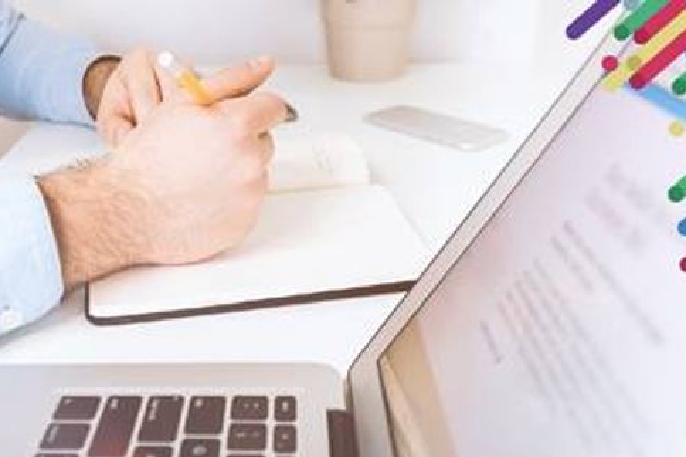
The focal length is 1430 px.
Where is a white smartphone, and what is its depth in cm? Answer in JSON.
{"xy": [437, 128], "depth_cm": 101.4}
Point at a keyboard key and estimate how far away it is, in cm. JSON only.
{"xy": [115, 427], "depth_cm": 65.6}
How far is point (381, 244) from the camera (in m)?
0.804
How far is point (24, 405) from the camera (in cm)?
68.4
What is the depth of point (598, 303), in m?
0.564
